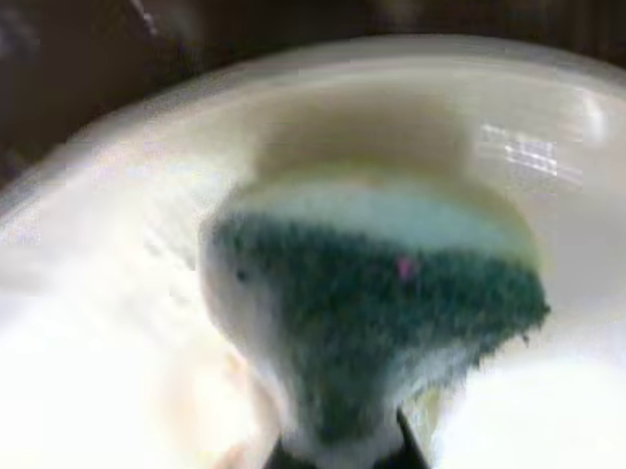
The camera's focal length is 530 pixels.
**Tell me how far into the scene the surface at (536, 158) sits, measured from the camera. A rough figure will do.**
9 cm.

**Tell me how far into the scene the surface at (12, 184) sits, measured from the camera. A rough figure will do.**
9 cm.

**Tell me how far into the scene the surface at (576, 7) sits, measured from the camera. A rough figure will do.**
9 cm.

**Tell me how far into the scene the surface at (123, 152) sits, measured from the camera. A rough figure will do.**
8 cm.

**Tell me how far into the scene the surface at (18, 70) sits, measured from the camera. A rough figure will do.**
8 cm.

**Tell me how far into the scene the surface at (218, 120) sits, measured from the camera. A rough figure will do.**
8 cm.

